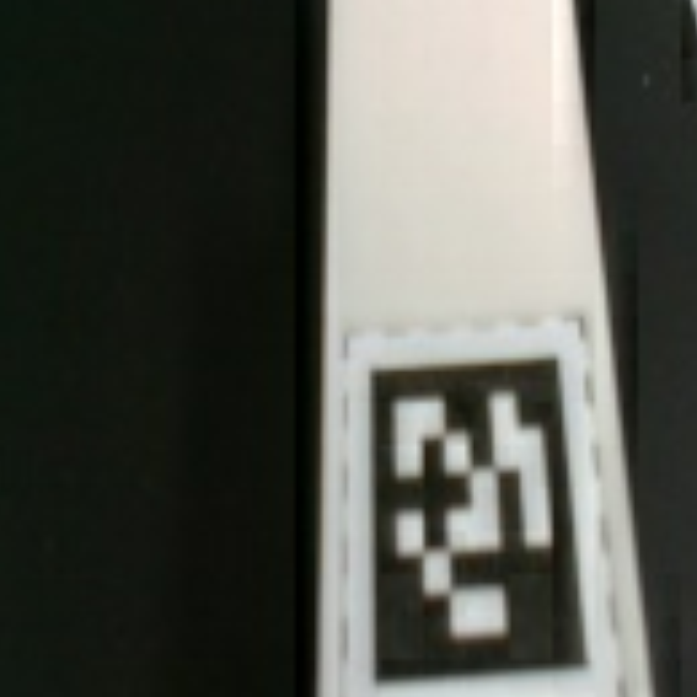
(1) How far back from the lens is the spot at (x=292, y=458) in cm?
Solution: 12.2 centimetres.
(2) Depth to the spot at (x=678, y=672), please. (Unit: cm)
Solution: 10.8 centimetres.
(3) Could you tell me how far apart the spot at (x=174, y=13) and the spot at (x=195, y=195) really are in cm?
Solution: 2.4 centimetres.
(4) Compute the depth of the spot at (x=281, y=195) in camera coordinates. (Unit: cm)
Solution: 13.8 centimetres.
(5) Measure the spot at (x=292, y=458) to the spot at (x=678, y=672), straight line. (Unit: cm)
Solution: 5.5 centimetres.
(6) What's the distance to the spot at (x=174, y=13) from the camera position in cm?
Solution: 15.2 centimetres.
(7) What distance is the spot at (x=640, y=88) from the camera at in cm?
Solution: 14.3 centimetres.
